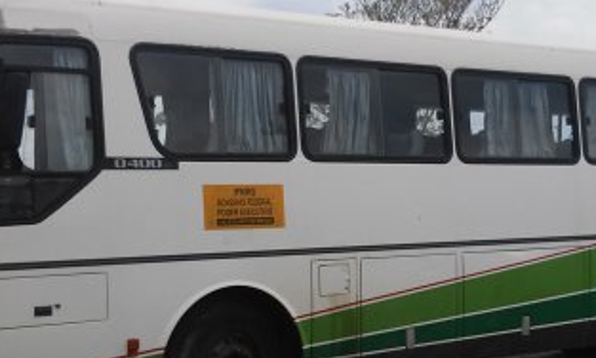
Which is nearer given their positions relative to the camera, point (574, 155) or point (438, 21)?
point (574, 155)

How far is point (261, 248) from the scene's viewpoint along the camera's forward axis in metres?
8.46

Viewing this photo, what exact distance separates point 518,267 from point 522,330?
1.77 feet

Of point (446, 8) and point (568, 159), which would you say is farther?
point (446, 8)

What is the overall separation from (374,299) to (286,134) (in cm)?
147

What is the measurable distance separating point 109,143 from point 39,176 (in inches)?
21.4

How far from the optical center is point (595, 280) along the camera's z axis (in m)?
10.7

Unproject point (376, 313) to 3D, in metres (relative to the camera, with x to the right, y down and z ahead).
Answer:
(0.60, 1.03, 9.08)

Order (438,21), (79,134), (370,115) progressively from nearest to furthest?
(79,134)
(370,115)
(438,21)

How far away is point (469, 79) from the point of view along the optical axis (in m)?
9.95

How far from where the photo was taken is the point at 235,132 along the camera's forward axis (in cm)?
845

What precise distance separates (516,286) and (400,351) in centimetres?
142

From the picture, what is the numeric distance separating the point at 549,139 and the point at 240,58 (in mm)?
3345

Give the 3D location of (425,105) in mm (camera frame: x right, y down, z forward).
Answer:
(1037, -596, 9602)

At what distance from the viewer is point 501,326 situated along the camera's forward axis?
9934 millimetres

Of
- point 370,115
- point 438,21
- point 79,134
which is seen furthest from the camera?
point 438,21

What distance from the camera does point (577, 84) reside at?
35.4 feet

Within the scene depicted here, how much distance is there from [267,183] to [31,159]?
1827 millimetres

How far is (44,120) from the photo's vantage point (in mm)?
7533

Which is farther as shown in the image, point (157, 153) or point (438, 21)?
point (438, 21)

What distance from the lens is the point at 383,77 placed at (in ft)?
30.7

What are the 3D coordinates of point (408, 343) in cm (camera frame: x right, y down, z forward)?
(87, 129, 928)

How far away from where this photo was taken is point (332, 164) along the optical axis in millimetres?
8898
